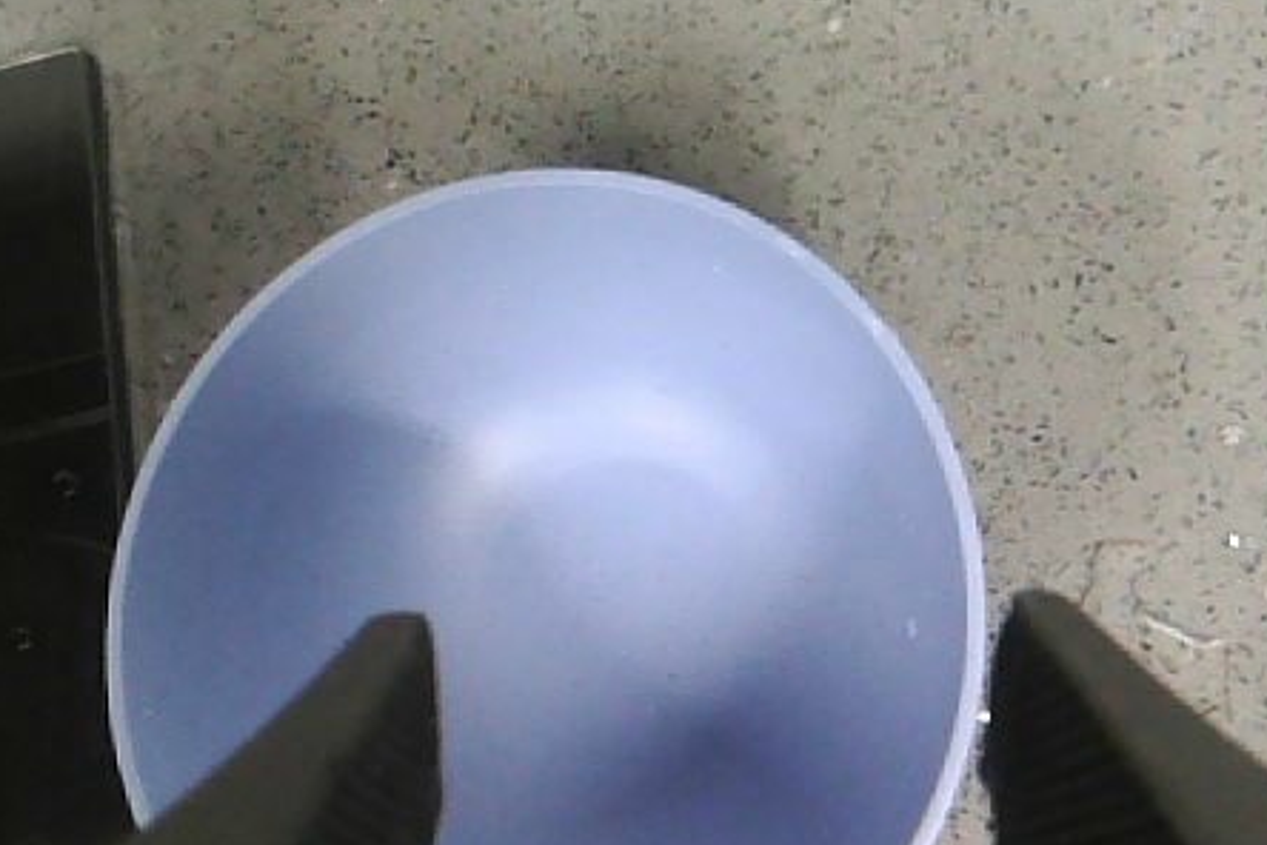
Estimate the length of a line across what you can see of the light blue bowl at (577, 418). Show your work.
Physical size: about 15.0 cm
Edges: (112, 605), (983, 605)
Size in pixels = 983 - 112 = 871 px
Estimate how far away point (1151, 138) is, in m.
0.313
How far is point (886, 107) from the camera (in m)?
0.325
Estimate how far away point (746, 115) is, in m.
0.330
